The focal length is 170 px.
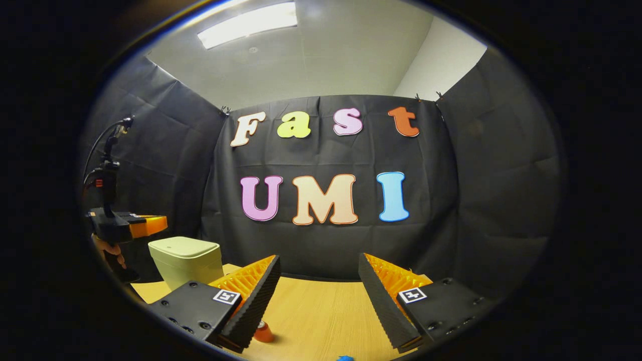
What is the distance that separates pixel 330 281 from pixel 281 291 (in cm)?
31.1

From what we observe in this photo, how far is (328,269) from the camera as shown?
816 millimetres

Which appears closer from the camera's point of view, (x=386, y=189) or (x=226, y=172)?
(x=386, y=189)

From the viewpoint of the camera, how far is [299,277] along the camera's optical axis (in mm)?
840

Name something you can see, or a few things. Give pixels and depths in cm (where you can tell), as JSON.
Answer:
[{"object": "table", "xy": [321, 316], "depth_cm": 43.6}, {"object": "bin", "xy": [186, 260]}]

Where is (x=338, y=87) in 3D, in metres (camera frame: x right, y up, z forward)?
(0.319, 1.817, 1.932)

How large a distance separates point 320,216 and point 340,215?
0.350 feet

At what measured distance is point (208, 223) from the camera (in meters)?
0.977

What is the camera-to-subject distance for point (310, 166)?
3.139 ft

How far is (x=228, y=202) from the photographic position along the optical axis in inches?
39.01

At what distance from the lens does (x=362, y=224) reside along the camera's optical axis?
0.823 meters

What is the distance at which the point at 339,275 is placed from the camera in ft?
2.630

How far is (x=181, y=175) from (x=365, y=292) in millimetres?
1338

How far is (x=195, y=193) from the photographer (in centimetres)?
96.0

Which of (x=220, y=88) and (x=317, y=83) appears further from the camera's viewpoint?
(x=317, y=83)

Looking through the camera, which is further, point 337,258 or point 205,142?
point 205,142

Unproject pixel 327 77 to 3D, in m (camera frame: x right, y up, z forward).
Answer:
(0.152, 1.846, 1.710)

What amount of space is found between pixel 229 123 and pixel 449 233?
1.944 m
